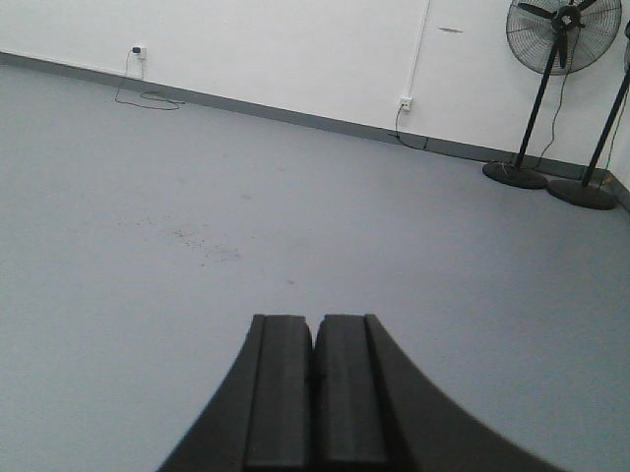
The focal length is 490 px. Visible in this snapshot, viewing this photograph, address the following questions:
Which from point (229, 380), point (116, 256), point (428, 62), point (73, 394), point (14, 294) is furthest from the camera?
point (428, 62)

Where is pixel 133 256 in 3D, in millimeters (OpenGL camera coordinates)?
(-664, -126, -1811)

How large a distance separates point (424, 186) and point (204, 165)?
1287 mm

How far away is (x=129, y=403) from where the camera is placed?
1.222 meters

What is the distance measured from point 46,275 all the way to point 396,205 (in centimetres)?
165.3

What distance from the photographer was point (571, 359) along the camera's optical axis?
161.7 centimetres

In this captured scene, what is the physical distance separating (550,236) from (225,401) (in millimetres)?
2679

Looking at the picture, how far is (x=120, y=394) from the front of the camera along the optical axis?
1242 mm

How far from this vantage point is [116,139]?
2.903 meters

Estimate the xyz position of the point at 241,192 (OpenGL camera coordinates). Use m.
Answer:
(-0.358, 0.151, -2.453)

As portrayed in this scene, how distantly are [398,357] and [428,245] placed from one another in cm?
215.9

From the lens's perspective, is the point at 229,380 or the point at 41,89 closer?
the point at 229,380

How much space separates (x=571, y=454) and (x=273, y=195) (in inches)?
65.63

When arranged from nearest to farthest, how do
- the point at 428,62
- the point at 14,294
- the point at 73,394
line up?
the point at 73,394 → the point at 14,294 → the point at 428,62

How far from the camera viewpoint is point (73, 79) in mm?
4003

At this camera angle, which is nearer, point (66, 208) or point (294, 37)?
point (66, 208)

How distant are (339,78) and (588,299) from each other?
2.266 m

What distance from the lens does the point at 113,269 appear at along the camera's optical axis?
67.66 inches

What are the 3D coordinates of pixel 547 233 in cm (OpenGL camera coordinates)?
(120.4, -5.8, -250.5)

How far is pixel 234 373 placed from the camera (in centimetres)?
11.6

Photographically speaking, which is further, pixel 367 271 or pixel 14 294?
pixel 367 271

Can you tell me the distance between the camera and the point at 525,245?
2351 millimetres

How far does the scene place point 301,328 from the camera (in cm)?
13.6
